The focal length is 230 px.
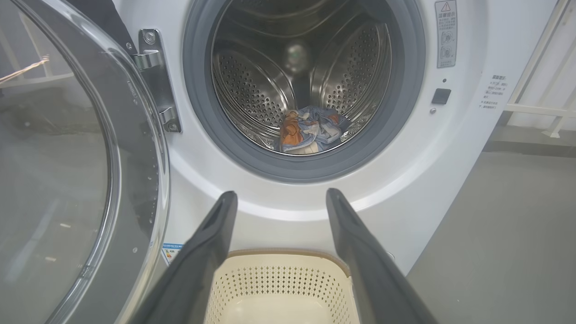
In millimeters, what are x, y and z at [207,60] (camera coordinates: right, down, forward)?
(-106, -132, 286)

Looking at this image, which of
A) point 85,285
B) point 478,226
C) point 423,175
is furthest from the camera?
point 478,226

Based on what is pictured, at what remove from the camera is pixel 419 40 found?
0.860 feet

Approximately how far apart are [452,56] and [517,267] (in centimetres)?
65.1

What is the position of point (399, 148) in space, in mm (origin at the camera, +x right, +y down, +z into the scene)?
(176, -22, 350)

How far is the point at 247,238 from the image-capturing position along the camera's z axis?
1.447ft

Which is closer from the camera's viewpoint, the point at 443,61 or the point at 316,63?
the point at 443,61

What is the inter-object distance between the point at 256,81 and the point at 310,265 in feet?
1.511

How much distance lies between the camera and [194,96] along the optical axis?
302mm

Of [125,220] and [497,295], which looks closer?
[125,220]

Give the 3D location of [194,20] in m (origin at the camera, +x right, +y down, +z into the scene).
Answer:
(-0.110, -0.166, 0.252)

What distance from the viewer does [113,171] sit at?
0.711ft

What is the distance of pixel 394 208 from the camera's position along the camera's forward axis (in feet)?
1.295

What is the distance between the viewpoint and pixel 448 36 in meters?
0.260

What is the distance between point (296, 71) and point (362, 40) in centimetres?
18.1

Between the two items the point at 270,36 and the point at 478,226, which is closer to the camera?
the point at 270,36

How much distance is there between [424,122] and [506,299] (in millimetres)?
520

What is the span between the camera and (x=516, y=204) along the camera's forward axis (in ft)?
2.579

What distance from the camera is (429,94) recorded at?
0.301 m

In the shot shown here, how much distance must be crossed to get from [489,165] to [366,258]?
4.337 feet

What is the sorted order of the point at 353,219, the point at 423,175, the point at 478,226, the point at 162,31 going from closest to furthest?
the point at 353,219 → the point at 162,31 → the point at 423,175 → the point at 478,226

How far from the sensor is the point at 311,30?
53.0 centimetres

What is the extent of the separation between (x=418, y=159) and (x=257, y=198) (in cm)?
27.9
